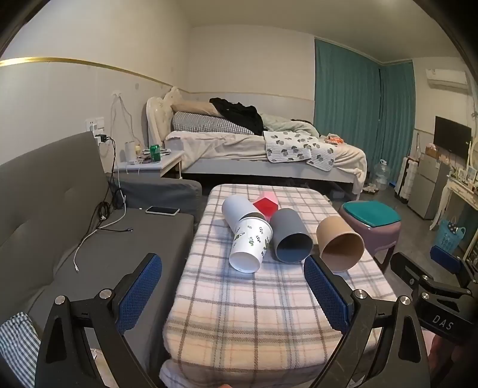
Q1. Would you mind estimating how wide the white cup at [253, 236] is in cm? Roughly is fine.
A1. 6

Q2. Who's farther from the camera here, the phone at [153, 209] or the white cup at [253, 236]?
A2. phone

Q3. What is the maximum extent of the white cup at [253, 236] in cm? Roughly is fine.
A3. 10

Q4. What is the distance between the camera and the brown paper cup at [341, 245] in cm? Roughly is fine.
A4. 33

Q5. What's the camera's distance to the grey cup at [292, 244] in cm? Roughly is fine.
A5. 35

